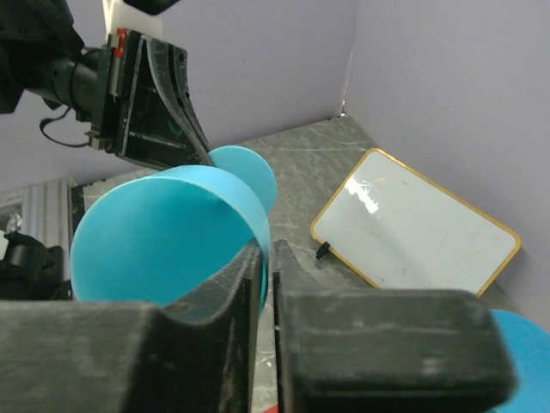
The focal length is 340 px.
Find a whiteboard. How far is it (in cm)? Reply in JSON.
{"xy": [407, 234], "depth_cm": 59.8}
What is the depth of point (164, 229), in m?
0.177
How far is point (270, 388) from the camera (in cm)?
52.0
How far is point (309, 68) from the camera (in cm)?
82.4
